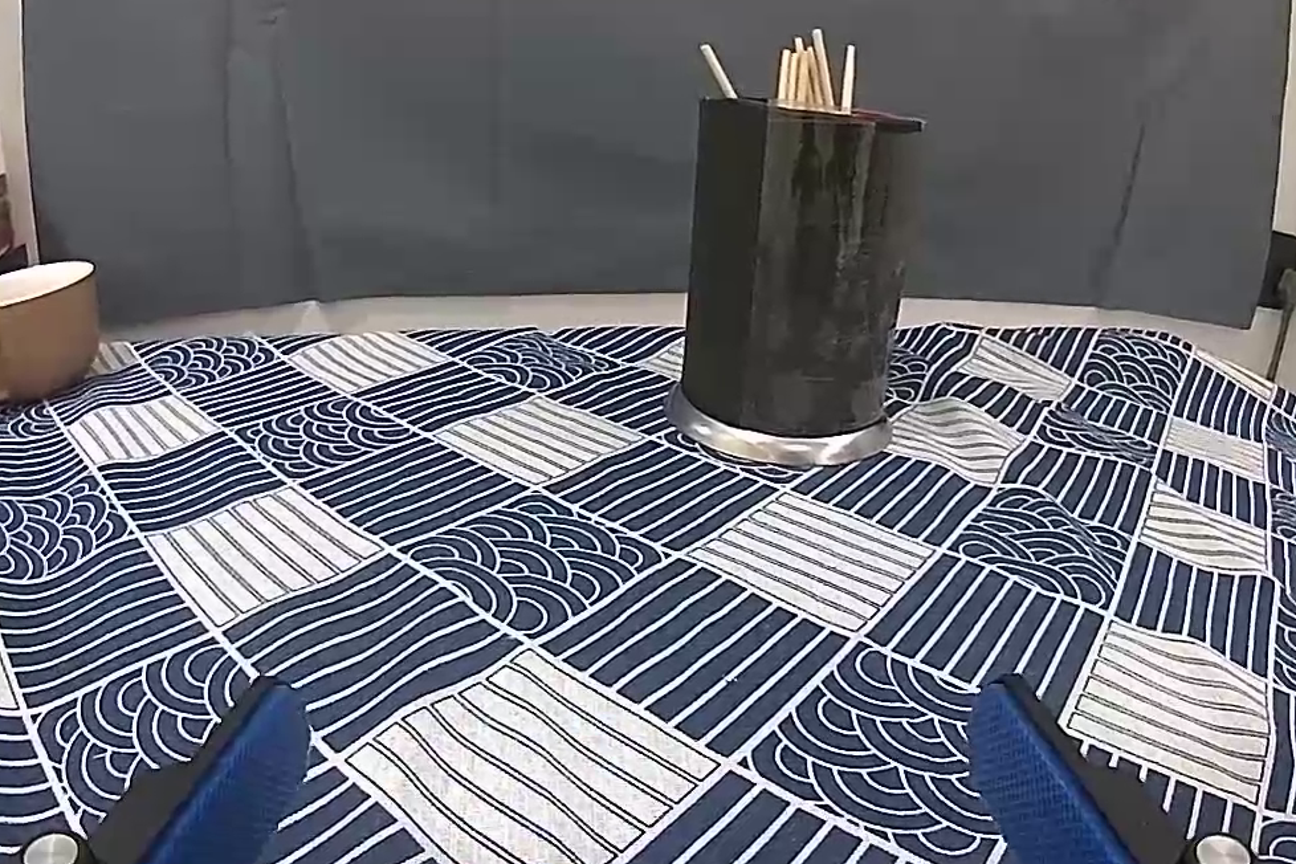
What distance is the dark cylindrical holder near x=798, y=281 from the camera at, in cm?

35.1 centimetres

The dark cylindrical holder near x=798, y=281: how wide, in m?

0.100 metres

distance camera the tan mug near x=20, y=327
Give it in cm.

37.1 centimetres

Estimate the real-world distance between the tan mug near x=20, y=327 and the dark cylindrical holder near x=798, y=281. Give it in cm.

42.8 centimetres

